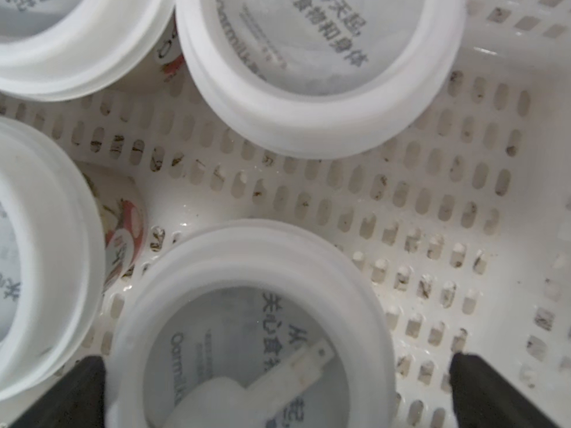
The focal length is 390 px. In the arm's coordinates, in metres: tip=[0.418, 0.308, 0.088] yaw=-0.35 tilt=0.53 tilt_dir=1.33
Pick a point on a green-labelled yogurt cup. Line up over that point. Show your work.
Green-labelled yogurt cup: pixel (253, 358)
Going straight down, the gripper lands at: (272, 383)
Error right in the picture ≈ -0.005 m
Error up in the picture ≈ 0.007 m
Picture right, in the arm's axes = (cos(yaw), sin(yaw)) = (cos(-0.35), sin(-0.35)) = (0.939, -0.343)
Picture up, in the arm's axes = (-sin(yaw), cos(yaw)) = (0.343, 0.939)
Move = error right · picture right + error up · picture up = -0.005 · (0.939, -0.343) + 0.007 · (0.343, 0.939) = (-0.002, 0.008) m
Target = tip + move = (0.418, 0.308) + (-0.002, 0.008) = (0.416, 0.316) m
Length of the move = √((-0.002)² + 0.008²) = 0.008 m
Lined up before moving (within 0.02 m)? 0.008 < 0.02, so yes
